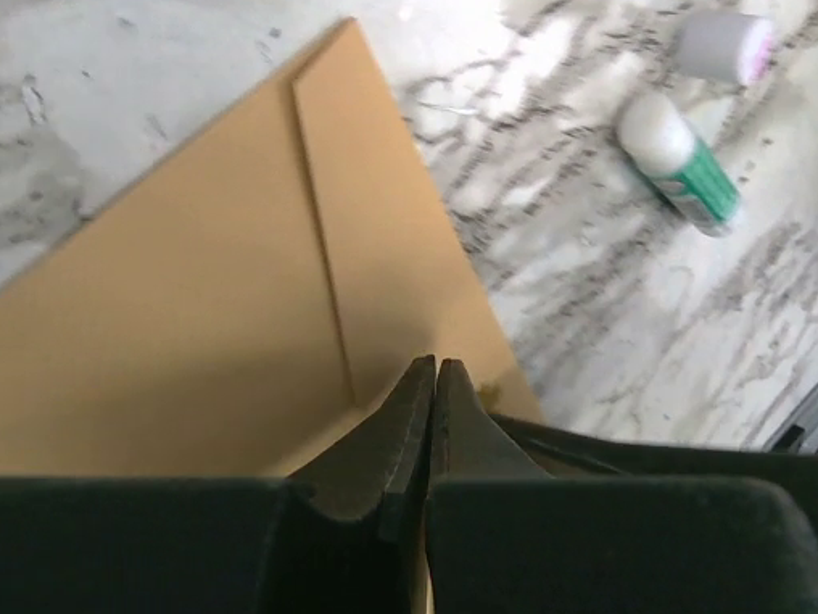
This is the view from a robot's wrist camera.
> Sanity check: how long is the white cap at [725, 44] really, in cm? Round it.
Probably 3 cm.
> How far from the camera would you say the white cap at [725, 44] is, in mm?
183 mm from the camera.
